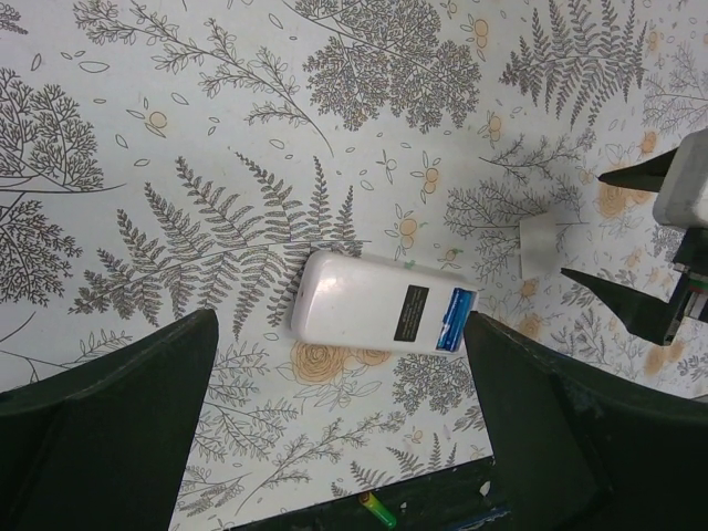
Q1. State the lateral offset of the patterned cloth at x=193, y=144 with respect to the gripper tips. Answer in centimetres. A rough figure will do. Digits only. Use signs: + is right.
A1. -7

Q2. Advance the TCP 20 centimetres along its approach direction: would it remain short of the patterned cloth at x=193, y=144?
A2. Nope.

